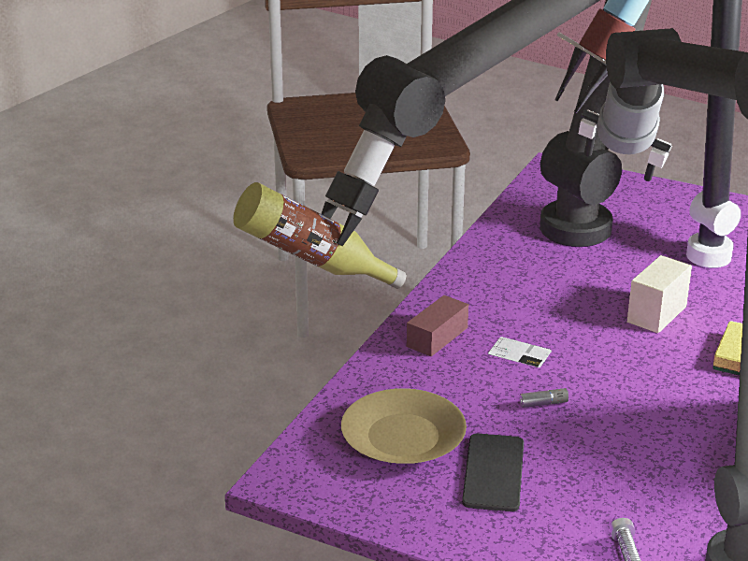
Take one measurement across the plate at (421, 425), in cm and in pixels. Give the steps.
Physical size ≈ 17.7 cm
Edge pixels: (341, 425), (466, 425)
Size in the image = 466 − 341 = 125 px
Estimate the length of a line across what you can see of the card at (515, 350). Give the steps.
Physical size ≈ 8.3 cm
Edge pixels: (494, 345), (545, 358)
Size in the image = √((545 − 494)² + (358 − 345)²) = 53 px
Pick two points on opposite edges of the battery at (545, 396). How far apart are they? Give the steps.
Physical size ≈ 7.3 cm
Edge pixels: (519, 400), (567, 394)
Size in the image = √((567 − 519)² + (400 − 394)²) = 48 px
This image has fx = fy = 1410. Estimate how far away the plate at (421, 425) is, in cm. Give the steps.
Depth = focal length × physical size / size in the image = 1410 × 17.7 / 125 = 199.7 cm
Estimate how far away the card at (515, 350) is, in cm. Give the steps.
Depth = focal length × physical size / size in the image = 1410 × 8.3 / 53 = 220.8 cm
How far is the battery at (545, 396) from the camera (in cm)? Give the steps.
Depth = focal length × physical size / size in the image = 1410 × 7.3 / 48 = 214.4 cm
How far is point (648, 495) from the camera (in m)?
1.90
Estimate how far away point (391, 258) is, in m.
3.79
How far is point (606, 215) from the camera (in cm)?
251.6
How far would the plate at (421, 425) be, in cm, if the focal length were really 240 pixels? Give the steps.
Depth = focal length × physical size / size in the image = 240 × 17.7 / 125 = 34.0 cm
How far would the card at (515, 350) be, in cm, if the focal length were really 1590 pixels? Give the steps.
Depth = focal length × physical size / size in the image = 1590 × 8.3 / 53 = 249.0 cm
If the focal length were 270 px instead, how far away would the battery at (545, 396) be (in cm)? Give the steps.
Depth = focal length × physical size / size in the image = 270 × 7.3 / 48 = 41.1 cm
